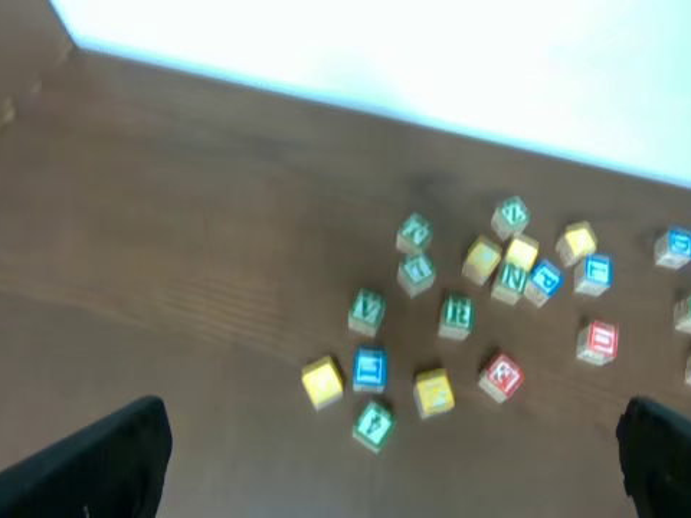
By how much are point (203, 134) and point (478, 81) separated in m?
0.353

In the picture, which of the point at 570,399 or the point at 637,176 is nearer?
the point at 570,399

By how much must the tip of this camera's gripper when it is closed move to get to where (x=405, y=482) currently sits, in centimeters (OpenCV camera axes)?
(4.8, 17.5, 33.6)

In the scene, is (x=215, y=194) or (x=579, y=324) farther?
(x=215, y=194)

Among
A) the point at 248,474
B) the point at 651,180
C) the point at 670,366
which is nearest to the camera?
the point at 248,474

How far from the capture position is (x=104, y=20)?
645 mm

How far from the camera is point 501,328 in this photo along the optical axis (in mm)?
498

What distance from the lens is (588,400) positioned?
46.1 cm

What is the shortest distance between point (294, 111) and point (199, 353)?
0.340m

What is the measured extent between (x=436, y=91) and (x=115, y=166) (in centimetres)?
40.7

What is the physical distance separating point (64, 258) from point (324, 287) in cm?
28.6

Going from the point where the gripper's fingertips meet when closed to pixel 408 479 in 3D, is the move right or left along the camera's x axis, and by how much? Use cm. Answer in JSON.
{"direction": "right", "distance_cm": 5.1}

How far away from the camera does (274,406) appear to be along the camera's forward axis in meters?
0.465

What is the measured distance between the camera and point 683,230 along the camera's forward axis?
55.5 centimetres

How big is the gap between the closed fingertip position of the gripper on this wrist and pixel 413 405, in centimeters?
39.0

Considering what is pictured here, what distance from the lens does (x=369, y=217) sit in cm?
56.3

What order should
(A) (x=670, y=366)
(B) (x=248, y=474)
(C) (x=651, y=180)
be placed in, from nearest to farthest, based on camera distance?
1. (B) (x=248, y=474)
2. (A) (x=670, y=366)
3. (C) (x=651, y=180)

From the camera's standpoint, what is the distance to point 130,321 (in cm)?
50.6

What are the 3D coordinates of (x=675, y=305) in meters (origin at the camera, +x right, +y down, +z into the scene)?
(0.384, 0.054, 0.506)

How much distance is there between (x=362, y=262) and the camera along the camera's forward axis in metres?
0.536

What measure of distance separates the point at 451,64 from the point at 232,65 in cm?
29.7

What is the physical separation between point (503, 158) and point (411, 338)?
282mm

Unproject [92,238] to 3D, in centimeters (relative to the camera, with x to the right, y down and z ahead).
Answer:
(-28.1, -2.3, 55.1)

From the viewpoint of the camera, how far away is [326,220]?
1.843ft

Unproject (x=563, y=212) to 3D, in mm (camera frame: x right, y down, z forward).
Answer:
(276, -59, 567)

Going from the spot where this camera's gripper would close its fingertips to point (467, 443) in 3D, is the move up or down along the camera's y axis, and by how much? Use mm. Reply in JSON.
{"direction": "down", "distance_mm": 147}

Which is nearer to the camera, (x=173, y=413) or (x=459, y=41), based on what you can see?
(x=173, y=413)
